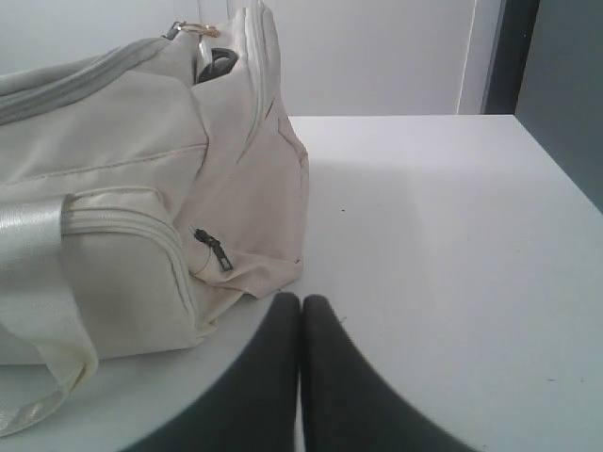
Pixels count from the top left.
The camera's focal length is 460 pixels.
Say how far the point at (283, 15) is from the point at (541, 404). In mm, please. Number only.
942
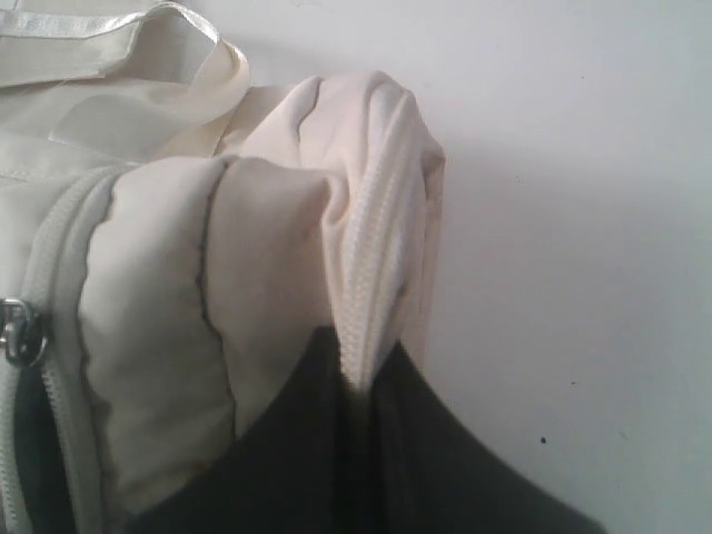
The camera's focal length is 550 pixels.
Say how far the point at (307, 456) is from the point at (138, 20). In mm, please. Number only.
350
